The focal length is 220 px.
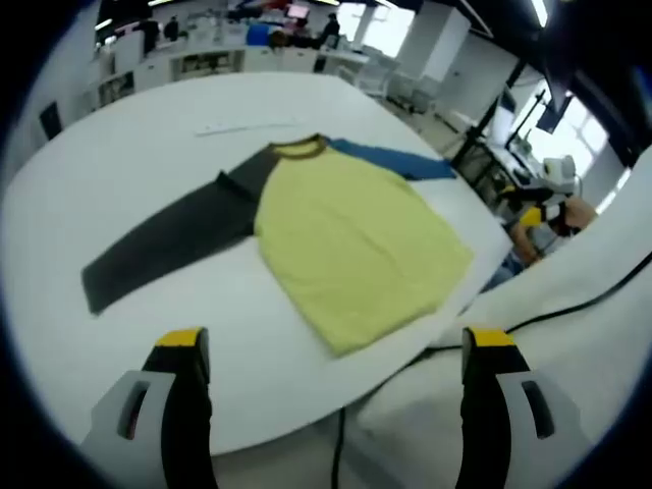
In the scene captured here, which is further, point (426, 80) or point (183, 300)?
point (426, 80)

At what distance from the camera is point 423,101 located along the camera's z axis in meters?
2.656

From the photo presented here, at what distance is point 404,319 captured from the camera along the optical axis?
28.2cm

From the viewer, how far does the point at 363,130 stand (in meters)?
0.585

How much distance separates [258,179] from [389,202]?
9.98 inches

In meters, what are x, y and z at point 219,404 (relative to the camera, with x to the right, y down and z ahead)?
(-0.124, 0.179, 0.157)

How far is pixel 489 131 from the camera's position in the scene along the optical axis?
0.537 meters

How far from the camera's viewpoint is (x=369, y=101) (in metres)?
0.811

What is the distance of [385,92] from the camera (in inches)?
79.61

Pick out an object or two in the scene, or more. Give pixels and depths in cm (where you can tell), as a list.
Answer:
- white desk [122, 326]
- long-sleeved shirt [346, 239]: 33.3 cm

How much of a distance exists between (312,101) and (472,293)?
735 mm

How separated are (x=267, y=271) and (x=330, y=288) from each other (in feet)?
0.280

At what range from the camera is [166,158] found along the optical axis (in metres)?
0.324

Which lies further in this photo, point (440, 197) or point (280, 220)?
point (440, 197)

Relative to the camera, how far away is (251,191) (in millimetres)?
336

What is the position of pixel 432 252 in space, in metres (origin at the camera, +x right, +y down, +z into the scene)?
(0.183, 0.024, 0.375)

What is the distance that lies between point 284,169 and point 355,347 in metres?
0.325

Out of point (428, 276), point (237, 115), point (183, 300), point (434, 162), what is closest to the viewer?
point (183, 300)
